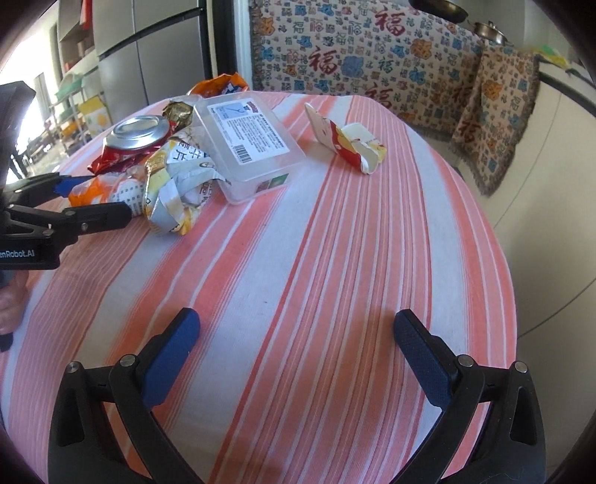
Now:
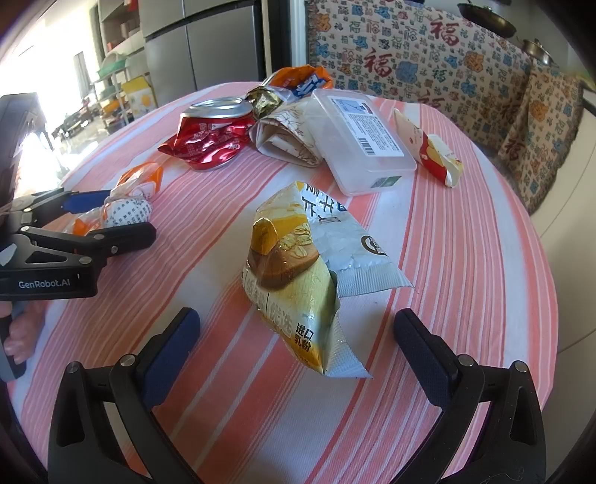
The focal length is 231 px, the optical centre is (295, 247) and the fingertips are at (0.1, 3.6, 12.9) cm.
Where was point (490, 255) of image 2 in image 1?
[411, 241]
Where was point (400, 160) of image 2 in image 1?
[284, 158]
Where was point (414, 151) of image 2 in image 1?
[328, 142]
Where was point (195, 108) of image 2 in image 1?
[114, 135]
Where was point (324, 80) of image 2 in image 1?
[240, 87]
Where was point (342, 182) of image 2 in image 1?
[230, 191]
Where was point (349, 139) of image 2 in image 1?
[223, 150]
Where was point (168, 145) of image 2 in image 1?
[93, 167]
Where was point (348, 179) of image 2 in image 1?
[233, 188]
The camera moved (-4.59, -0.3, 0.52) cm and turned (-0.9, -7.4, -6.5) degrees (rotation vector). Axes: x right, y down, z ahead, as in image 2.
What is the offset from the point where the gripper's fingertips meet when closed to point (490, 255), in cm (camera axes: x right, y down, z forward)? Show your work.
Match in image 1: (411, 241)
Lens distortion: too large to triangulate
Depth by eye ≈ 12.3 cm
Right of the camera ≈ 14.1 cm
Down from the camera ≈ 0.6 cm
Offset = (right, down, depth) - fingertips = (14.1, 0.6, 12.3) - (0.1, 3.6, 12.9) = (14.0, -3.0, -0.6) cm
Is that point where the fingertips would close? no
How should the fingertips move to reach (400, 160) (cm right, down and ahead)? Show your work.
Match in image 1: (284, 158)
Lens distortion: too large to triangulate
Depth by eye ≈ 14.3 cm
Right of the camera ≈ 7.4 cm
Down from the camera ≈ -6.2 cm
Offset = (right, down, depth) - fingertips = (7.4, -6.2, 14.3) - (0.1, 3.6, 12.9) = (7.3, -9.8, 1.4) cm
Is that point where the fingertips would close? no
